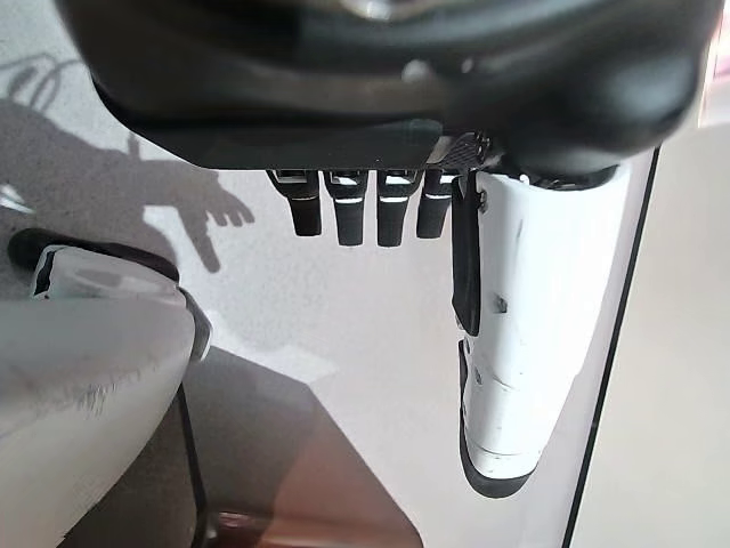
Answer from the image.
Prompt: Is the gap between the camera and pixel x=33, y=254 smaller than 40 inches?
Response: Yep

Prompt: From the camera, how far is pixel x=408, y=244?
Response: Maybe 33.7 inches.

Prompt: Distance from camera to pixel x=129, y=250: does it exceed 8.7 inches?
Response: Yep

